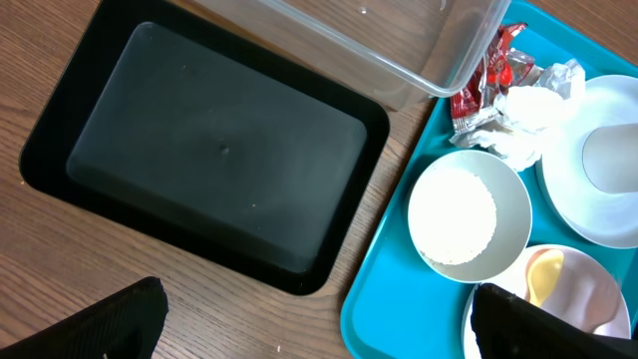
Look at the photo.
Would the white plate at pixel 581,267 mostly fit inside a crop of the image's right half?
yes
Which side of the frame should the arm head for if it wants to touch the small pale ceramic bowl at pixel 481,164: left or right?
right
